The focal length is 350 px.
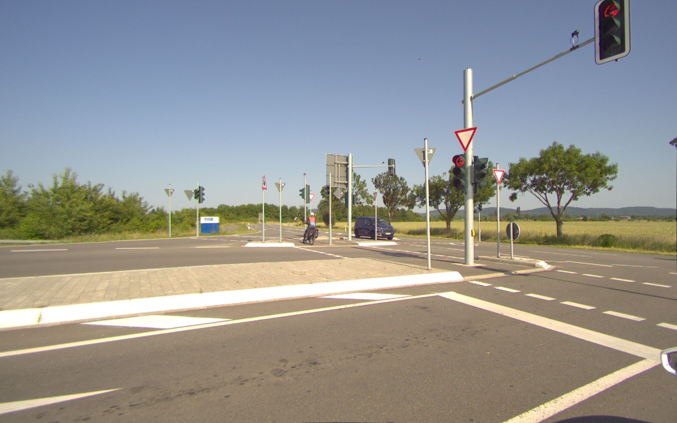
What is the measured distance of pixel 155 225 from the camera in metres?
38.1

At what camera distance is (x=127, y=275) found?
269 inches

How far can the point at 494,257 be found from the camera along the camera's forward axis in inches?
475

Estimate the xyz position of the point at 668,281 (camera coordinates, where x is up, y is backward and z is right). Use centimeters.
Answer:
(-157, -837, 789)

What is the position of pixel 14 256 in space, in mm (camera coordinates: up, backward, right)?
(-1166, -9850, -9254)

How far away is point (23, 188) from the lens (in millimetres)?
31199

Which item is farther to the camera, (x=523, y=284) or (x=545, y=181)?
(x=545, y=181)

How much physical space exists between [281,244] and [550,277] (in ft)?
38.2

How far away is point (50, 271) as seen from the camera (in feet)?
25.8

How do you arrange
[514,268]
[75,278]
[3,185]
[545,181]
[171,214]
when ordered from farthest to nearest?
1. [171,214]
2. [545,181]
3. [3,185]
4. [514,268]
5. [75,278]

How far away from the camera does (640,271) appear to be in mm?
9956

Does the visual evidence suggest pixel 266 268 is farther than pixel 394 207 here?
No

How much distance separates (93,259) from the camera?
9763 millimetres

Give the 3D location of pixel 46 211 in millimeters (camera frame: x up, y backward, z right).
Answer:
(216, -26756, -22683)

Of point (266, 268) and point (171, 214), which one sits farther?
point (171, 214)

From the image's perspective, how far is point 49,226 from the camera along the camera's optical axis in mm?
26321

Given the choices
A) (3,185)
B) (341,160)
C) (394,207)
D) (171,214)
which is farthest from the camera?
(394,207)

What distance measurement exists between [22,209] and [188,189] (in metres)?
18.7

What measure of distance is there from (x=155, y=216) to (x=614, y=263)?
140 feet

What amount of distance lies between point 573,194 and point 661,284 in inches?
1286

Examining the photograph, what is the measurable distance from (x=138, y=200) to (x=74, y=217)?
1841cm

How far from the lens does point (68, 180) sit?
2701cm

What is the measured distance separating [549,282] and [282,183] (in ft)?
44.2
